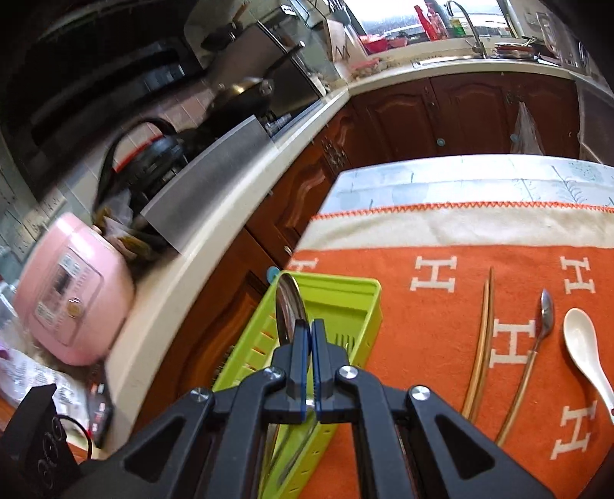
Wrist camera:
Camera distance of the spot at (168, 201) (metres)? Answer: 0.306 m
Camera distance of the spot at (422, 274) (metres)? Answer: 0.220 m
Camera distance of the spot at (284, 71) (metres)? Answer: 0.672 m
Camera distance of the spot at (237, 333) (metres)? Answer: 0.378 m
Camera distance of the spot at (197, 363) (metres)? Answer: 0.308 m
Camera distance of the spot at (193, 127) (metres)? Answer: 0.806 m
